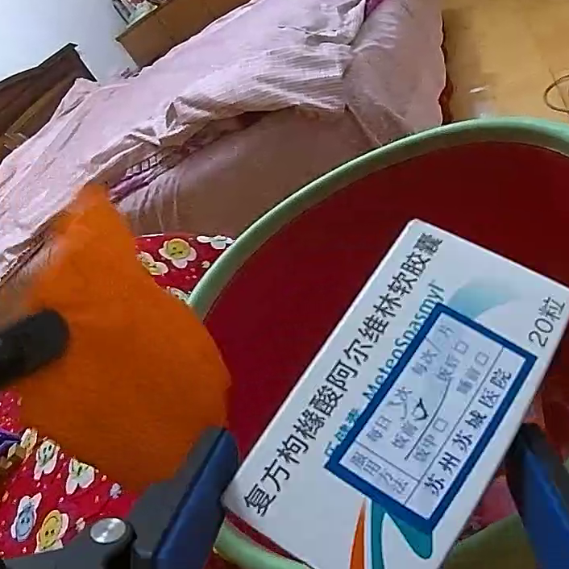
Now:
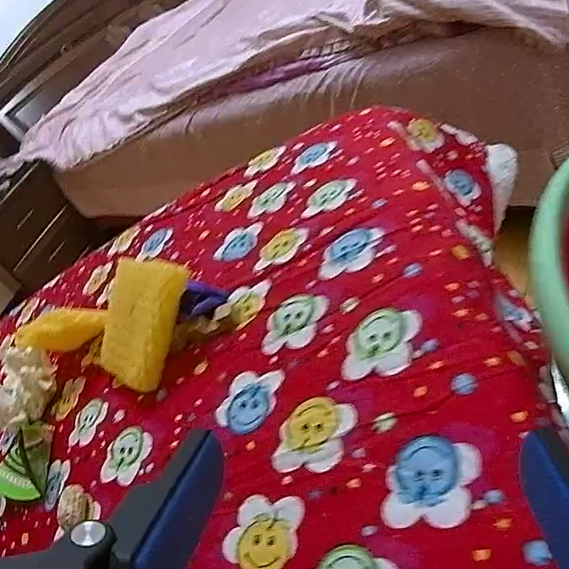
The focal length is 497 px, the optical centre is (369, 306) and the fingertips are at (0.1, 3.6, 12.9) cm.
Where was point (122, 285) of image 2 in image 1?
out of view
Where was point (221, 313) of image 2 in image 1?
[11, 452]
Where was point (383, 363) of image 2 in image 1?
[83, 480]
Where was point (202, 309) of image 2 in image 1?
[1, 450]
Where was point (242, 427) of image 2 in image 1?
[21, 537]
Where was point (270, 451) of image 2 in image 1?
[32, 553]
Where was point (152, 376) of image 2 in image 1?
out of view
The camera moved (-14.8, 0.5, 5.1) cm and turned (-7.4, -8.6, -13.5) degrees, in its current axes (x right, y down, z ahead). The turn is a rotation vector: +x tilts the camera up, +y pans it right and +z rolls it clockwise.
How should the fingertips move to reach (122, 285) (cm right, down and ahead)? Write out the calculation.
In image 1: out of view, so can't triangulate
Depth ≈ 29.3 cm
Right of the camera ≈ -16.0 cm
Down from the camera ≈ -1.4 cm
From the fingertips = (right, down, depth) − fingertips = (-16.0, -1.4, 29.3) − (0.1, 3.6, 12.9) = (-16.1, -5.0, 16.4) cm
Is that point where the fingertips would close? no
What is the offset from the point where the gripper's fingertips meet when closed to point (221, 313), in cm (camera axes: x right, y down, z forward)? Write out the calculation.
In image 1: (11, 452)
Lens distortion: too large to triangulate
Depth ≈ 28.2 cm
Right of the camera ≈ -8.7 cm
Down from the camera ≈ 0.4 cm
From the fingertips = (right, down, depth) − fingertips = (-8.7, 0.4, 28.2) − (0.1, 3.6, 12.9) = (-8.8, -3.2, 15.3) cm
Is that point where the fingertips would close? no
